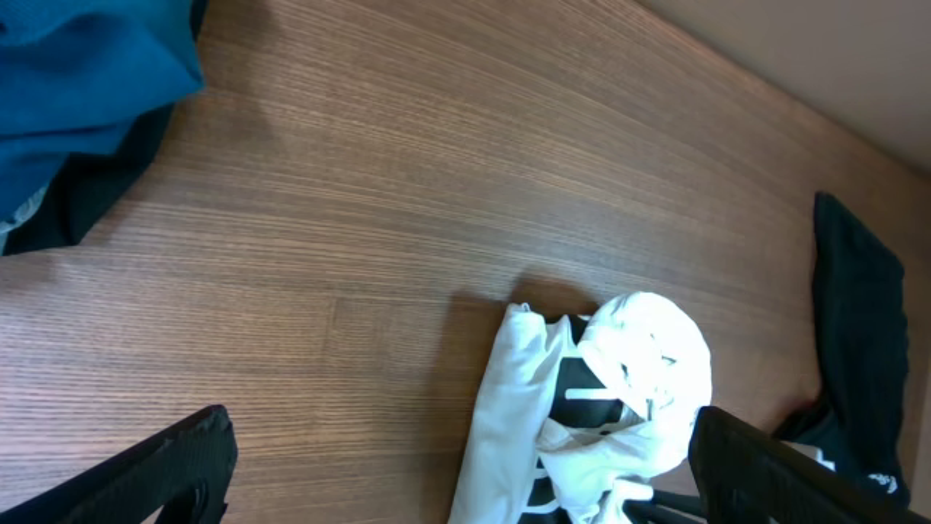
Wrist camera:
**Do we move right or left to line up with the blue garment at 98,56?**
left

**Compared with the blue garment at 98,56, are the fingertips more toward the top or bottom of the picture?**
bottom

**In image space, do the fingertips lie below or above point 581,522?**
above

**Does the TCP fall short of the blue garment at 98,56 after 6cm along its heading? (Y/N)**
Y

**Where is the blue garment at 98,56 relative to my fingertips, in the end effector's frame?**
left 12.3cm, then up 6.6cm, then forward 10.0cm

